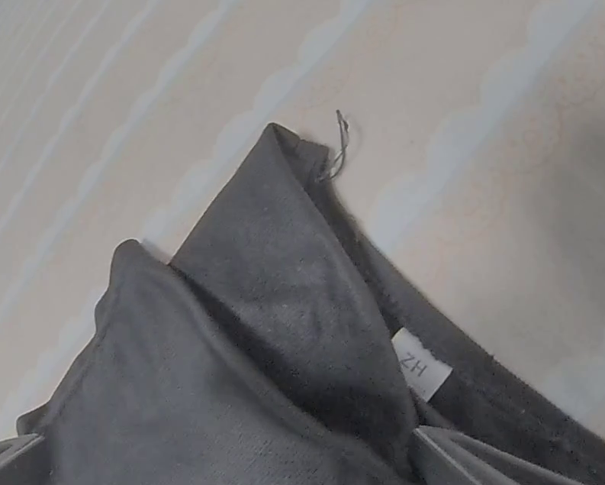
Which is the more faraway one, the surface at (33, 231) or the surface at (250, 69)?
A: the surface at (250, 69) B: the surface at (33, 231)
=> B
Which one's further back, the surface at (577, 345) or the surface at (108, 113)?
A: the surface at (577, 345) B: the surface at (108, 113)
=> B
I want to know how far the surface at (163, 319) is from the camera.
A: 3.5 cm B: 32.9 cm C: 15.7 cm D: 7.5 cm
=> C
